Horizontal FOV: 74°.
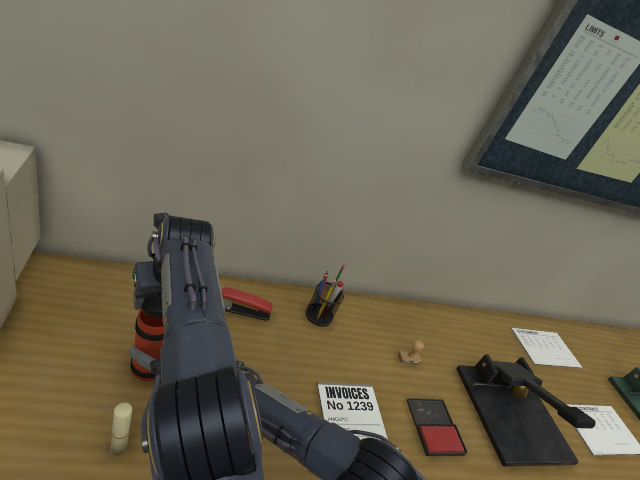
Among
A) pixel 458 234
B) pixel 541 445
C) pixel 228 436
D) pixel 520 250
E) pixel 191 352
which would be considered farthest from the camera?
pixel 520 250

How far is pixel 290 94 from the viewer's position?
932 mm

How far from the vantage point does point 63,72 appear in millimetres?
832

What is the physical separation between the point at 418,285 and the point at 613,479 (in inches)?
27.95

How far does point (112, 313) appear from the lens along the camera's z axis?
3.299ft

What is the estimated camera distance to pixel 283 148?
1.01 metres

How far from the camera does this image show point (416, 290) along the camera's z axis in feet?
4.63

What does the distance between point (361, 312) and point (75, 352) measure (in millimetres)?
756

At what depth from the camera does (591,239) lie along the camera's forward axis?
1.39 meters

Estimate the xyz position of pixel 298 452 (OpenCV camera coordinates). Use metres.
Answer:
(-0.032, 0.315, 0.631)

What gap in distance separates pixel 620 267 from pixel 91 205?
1697 millimetres

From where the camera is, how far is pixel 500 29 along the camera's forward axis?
918 mm

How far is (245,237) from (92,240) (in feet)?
1.26

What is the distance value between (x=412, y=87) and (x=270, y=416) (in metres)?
0.75

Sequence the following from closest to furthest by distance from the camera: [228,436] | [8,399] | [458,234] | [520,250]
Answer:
[228,436]
[8,399]
[458,234]
[520,250]

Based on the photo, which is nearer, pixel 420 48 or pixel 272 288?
pixel 420 48

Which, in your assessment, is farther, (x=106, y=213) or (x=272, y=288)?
(x=272, y=288)

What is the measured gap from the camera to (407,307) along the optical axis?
1.39m

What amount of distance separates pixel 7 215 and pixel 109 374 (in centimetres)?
37.2

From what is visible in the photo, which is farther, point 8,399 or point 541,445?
point 541,445

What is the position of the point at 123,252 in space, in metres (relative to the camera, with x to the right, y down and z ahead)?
(-0.517, 0.033, 1.122)

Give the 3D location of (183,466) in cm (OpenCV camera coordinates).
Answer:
(-11.2, 18.6, 34.9)

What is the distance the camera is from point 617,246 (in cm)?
143.8
